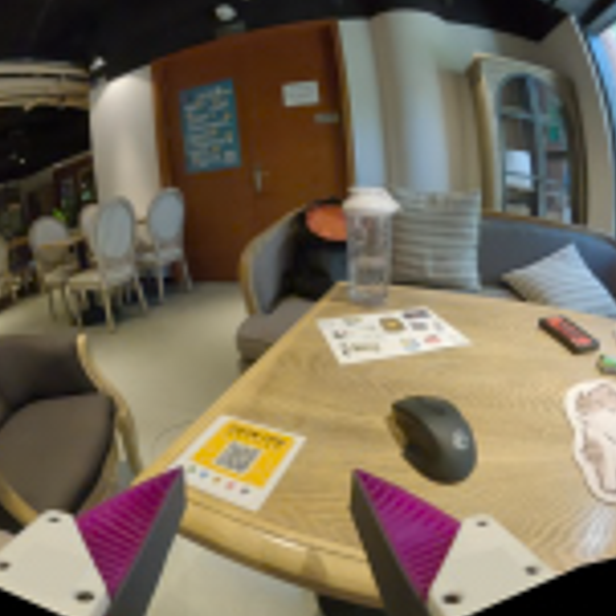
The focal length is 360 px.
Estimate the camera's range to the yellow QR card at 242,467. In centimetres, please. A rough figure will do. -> 29 centimetres
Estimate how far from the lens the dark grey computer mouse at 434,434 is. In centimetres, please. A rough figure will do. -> 29 centimetres
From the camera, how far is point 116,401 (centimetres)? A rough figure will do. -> 95 centimetres
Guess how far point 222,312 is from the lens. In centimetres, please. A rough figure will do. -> 285 centimetres
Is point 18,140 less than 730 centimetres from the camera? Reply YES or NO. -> YES
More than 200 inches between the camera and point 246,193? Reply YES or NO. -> NO
